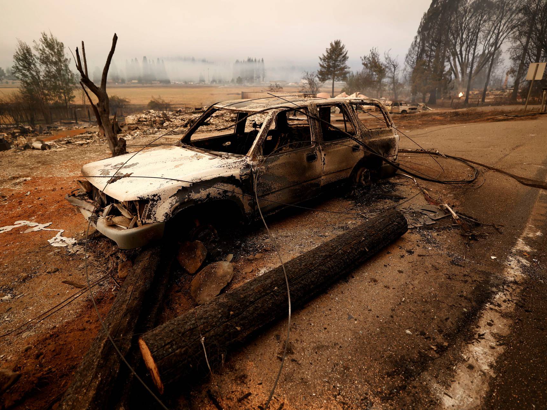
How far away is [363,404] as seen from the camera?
1.73 meters

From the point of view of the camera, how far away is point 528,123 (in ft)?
40.2

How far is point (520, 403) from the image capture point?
5.51 feet

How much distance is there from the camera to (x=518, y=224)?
12.5 ft

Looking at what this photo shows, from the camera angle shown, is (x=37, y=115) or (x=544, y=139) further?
(x=37, y=115)

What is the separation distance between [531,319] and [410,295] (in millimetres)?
928

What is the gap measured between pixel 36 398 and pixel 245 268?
6.19 ft

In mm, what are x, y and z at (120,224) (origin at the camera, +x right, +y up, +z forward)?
(-1517, -189, 2672)

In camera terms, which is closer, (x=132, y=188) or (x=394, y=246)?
(x=132, y=188)

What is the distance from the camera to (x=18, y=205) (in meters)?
5.06

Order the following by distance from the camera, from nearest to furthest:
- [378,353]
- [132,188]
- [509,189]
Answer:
[378,353] < [132,188] < [509,189]

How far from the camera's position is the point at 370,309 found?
97.3 inches

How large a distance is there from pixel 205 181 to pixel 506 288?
10.5 ft

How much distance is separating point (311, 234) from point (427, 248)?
1462 millimetres

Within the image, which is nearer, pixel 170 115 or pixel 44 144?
pixel 44 144

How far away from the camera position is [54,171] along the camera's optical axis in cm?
734

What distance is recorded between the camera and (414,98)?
44.4 metres

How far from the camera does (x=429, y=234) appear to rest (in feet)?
12.0

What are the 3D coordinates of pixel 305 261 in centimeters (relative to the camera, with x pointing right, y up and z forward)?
(32, -56, 266)

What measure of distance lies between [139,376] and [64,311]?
1.28 m

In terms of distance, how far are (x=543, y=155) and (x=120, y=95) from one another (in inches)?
2401

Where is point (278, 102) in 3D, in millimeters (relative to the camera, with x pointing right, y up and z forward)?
(82, 1476, 3831)

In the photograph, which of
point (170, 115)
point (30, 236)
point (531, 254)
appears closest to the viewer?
point (531, 254)
